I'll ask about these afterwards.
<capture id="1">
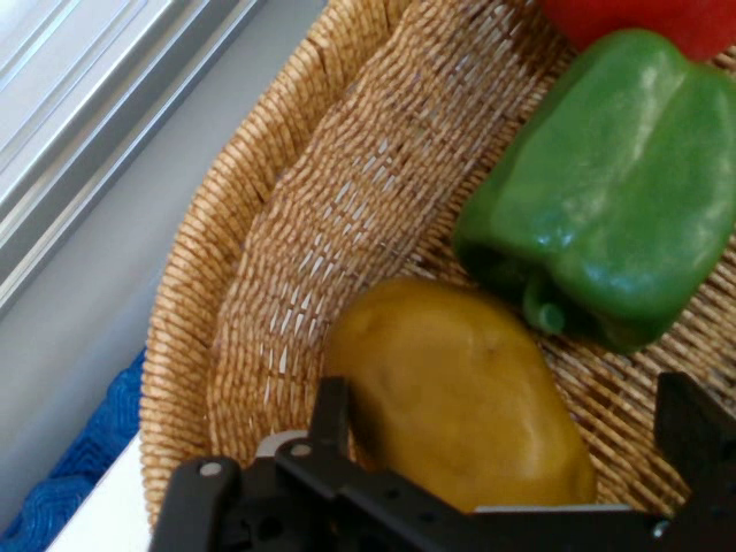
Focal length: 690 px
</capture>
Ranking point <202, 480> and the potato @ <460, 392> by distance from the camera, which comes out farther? potato @ <460, 392>
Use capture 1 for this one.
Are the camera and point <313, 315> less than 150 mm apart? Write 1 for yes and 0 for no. 0
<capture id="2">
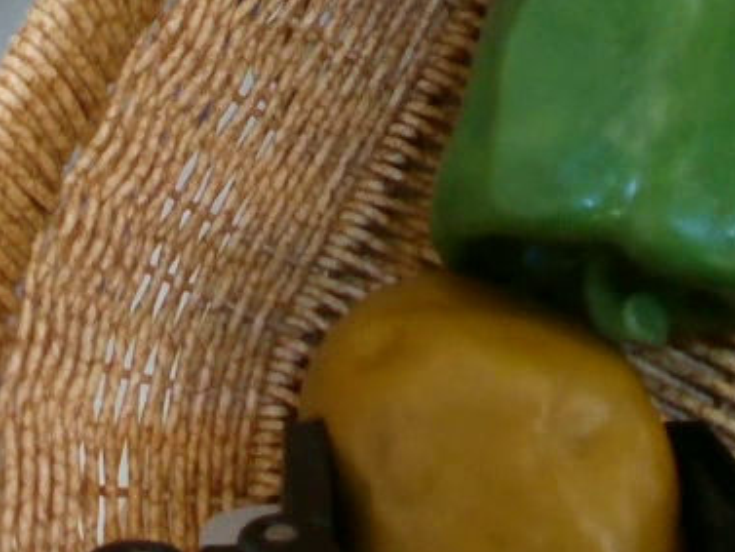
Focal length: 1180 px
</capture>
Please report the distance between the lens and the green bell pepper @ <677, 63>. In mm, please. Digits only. 177
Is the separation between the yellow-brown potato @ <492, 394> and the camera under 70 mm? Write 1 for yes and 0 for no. 0
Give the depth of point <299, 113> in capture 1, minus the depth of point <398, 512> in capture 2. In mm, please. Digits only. 45
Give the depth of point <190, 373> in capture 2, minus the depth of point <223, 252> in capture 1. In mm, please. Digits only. 32
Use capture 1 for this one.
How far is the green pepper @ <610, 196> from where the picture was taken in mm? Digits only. 180
